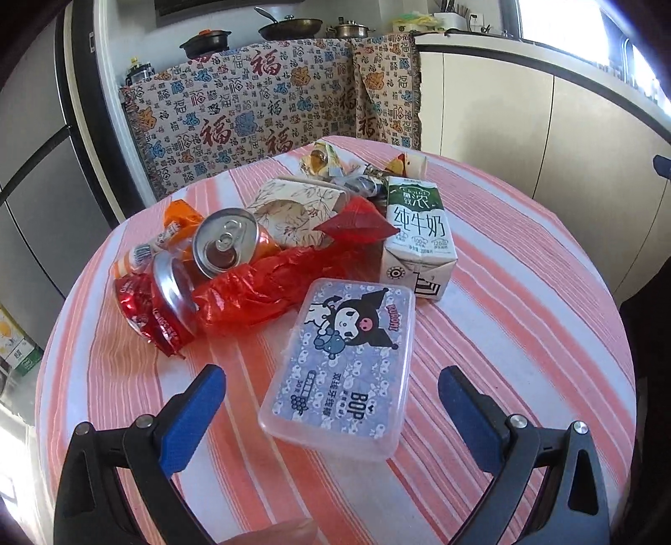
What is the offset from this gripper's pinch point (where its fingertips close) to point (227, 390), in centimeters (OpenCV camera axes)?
(-6.2, 2.7, 0.7)

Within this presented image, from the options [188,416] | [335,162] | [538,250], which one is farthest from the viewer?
[335,162]

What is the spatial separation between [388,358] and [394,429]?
0.107 ft

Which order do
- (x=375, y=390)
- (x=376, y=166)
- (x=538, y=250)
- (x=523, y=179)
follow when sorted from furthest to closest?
1. (x=523, y=179)
2. (x=376, y=166)
3. (x=538, y=250)
4. (x=375, y=390)

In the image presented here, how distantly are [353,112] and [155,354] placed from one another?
1247 mm

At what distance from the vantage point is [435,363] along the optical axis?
0.453 feet

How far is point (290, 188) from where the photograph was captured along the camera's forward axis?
21.1 centimetres

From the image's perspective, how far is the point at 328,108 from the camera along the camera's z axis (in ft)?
3.066

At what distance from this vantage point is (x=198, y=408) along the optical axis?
8.5 centimetres

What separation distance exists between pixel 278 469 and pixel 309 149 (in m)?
0.456

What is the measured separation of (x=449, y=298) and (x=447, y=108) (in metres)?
0.908

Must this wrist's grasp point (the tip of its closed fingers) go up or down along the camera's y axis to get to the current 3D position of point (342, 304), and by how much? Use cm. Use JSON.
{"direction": "up", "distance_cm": 2.6}

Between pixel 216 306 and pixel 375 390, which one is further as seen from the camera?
pixel 216 306

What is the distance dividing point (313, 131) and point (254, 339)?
1.097 metres

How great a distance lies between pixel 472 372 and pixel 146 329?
198mm

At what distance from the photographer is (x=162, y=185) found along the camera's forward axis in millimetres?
798

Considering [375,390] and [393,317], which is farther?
[393,317]

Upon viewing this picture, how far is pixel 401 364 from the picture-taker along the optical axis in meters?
0.108

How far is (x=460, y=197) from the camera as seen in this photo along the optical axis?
26.2 centimetres

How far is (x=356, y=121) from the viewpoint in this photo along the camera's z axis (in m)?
1.000

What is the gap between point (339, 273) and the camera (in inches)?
6.38

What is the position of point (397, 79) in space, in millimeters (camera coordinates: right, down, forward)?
(267, -835, 744)

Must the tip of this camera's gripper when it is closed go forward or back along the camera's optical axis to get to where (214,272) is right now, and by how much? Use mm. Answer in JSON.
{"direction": "forward", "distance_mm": 31}

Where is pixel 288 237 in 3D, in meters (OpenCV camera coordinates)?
(-0.034, -0.041, 0.200)

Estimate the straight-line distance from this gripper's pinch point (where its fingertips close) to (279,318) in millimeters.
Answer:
53

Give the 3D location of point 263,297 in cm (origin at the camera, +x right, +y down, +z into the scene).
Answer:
(-3.8, 0.5, 14.2)

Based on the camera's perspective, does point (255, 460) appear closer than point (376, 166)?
Yes
